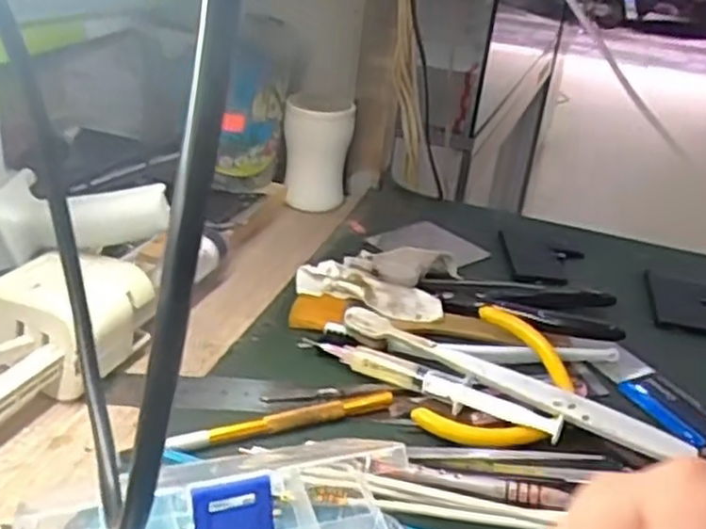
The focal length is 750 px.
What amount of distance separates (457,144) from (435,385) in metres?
0.950

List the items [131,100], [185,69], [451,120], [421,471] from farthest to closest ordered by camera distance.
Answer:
1. [451,120]
2. [131,100]
3. [185,69]
4. [421,471]

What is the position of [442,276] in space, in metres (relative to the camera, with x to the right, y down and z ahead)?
(0.059, 0.008, 0.502)

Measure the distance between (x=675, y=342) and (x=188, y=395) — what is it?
292 millimetres

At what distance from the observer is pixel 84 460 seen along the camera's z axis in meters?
0.334

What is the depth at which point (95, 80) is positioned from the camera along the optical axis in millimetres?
633

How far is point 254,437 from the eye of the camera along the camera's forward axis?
350 mm

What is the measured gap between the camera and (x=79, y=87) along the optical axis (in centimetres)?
65.5

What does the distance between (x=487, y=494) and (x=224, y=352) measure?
0.547 feet

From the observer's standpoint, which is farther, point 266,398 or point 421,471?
point 266,398

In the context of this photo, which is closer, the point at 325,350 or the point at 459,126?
the point at 325,350

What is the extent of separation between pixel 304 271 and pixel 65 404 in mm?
164

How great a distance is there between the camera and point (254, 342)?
0.428m

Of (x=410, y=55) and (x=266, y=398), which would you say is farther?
(x=410, y=55)

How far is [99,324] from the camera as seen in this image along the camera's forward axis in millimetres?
380

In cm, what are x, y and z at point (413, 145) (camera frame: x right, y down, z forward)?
(4.8, -9.6, 60.6)

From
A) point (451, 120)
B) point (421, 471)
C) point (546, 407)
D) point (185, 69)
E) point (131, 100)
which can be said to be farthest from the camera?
point (451, 120)

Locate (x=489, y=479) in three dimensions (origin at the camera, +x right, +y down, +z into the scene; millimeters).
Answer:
(61, 96, 338)

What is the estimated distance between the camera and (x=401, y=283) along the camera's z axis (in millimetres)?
476

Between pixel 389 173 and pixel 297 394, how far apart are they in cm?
30.2

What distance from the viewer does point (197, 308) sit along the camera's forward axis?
0.462 meters

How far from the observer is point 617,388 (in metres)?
0.419

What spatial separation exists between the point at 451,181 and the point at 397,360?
0.924 meters
